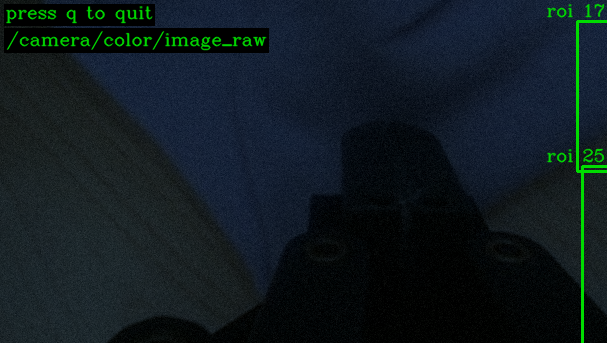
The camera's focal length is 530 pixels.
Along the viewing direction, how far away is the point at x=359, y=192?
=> 3.1 inches
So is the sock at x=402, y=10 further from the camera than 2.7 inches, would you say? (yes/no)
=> yes
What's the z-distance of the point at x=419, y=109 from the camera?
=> 3.7 inches
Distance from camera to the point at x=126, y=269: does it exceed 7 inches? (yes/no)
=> no
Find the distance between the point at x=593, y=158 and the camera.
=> 4.6 inches
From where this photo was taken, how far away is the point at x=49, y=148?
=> 4.7 inches
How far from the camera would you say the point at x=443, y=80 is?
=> 4.0 inches
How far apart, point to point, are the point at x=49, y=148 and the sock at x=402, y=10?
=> 3.2 inches
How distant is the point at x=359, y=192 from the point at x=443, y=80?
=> 1.5 inches
